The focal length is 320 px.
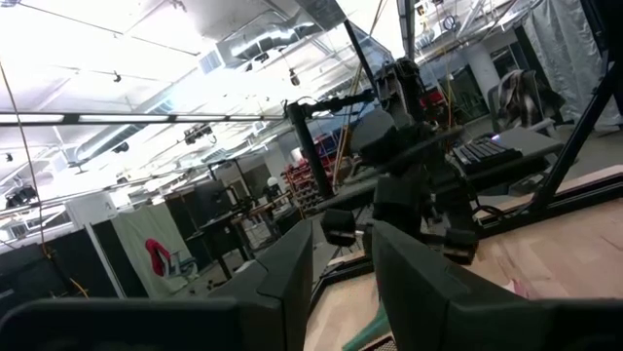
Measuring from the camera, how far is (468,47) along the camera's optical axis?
15.856 feet

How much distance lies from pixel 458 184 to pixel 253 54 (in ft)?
12.381

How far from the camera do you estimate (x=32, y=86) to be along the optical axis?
10.494ft

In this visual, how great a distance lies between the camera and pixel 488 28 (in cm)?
466.9

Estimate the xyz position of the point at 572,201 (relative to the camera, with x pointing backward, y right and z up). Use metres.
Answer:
(-0.624, 0.518, -0.046)

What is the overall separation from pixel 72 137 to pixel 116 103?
0.792 m

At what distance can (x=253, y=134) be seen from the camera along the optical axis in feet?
17.991

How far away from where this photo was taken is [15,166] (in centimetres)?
392.4

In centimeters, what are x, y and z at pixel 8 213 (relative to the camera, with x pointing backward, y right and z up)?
(-394.6, -386.9, -43.8)

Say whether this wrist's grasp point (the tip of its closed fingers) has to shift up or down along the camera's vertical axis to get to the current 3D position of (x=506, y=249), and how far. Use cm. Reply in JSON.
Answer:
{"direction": "down", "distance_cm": 11.7}

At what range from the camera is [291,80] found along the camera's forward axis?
510.2 cm

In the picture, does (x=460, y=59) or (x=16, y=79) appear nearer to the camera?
(x=16, y=79)

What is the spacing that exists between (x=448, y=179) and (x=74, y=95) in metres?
4.333

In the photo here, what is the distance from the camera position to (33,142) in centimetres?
396.5

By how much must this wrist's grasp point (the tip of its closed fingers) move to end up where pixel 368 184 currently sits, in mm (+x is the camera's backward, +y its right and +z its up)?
(-271, 55, 11)

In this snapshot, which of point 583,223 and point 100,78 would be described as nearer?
point 583,223

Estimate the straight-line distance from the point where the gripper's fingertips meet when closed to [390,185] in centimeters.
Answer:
25.9

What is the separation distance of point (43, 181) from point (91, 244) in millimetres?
1232

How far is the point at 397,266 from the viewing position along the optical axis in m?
0.081

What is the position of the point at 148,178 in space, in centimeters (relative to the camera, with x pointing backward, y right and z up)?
(-504.0, -266.5, -0.8)

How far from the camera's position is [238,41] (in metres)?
3.855

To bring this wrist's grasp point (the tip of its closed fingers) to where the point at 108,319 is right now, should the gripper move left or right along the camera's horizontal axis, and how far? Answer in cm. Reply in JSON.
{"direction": "left", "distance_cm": 3.4}

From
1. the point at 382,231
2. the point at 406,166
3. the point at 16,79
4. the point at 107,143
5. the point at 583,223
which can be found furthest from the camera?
the point at 107,143

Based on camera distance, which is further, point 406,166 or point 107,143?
point 107,143

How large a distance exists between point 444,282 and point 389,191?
11.65 inches

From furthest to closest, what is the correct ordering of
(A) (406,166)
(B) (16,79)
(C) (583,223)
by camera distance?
(B) (16,79), (C) (583,223), (A) (406,166)

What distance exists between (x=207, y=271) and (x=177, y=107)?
2465 mm
